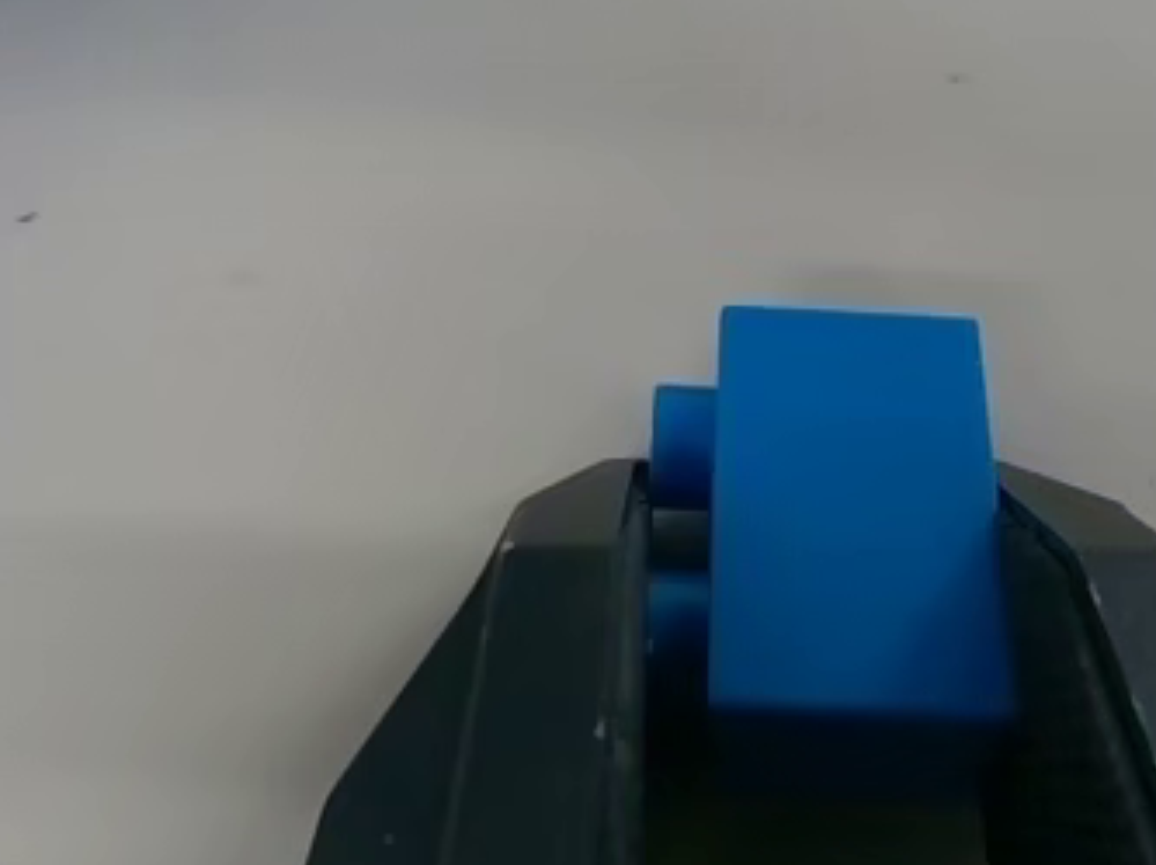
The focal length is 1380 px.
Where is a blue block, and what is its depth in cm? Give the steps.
Position in the image: (855, 515)
Edges: (860, 314), (860, 793)
Apparent size = 793 - 314 = 479 px
Real size: about 3.1 cm
Distance = focal length * real size / apparent size = 1380 * 3.1 / 479 = 8.9 cm
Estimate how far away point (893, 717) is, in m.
0.076
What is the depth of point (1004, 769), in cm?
7.8
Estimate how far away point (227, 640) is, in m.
0.103
